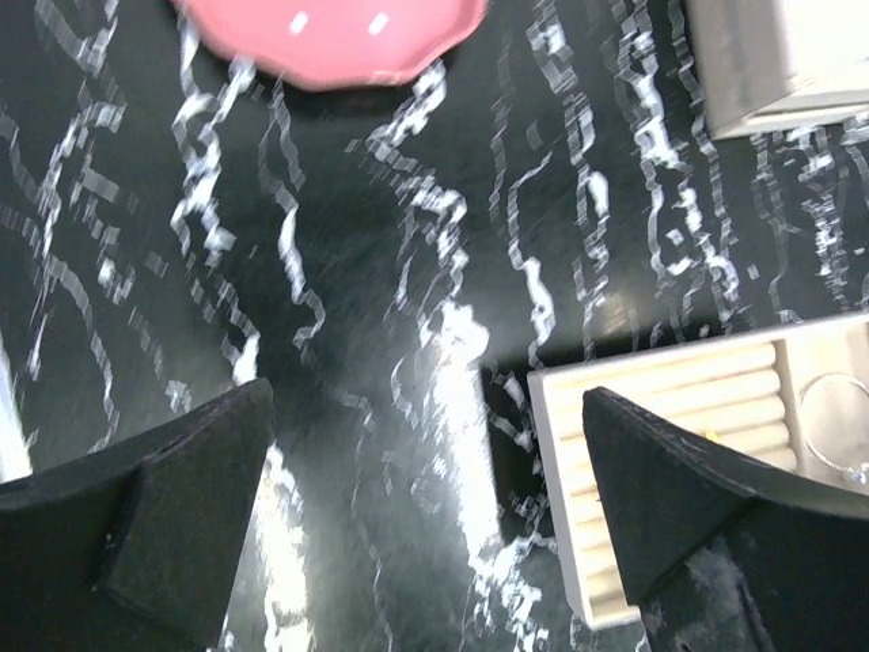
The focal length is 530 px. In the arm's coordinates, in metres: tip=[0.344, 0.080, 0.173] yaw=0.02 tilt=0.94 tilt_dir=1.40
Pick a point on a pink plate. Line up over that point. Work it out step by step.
Pink plate: at (323, 44)
Going straight down, the gripper lands at: (363, 377)
Gap right in the image ≈ -0.027 m
Gap up in the image ≈ 0.185 m
Image right, in the arm's axes = (cos(yaw), sin(yaw)) = (cos(0.02), sin(0.02)) = (1.000, 0.020)
Image up, in the arm's axes = (-sin(yaw), cos(yaw)) = (-0.020, 1.000)
Move = gap right × image right + gap up × image up = -0.027 × (1.000, 0.020) + 0.185 × (-0.020, 1.000) = (-0.031, 0.184) m
Target = tip + move = (0.344, 0.080) + (-0.031, 0.184) = (0.313, 0.264) m
Distance to move = √((-0.031)² + 0.184²) = 0.187 m
Lined up before moving (within 0.02 m)? 0.187 ≥ 0.02, so no
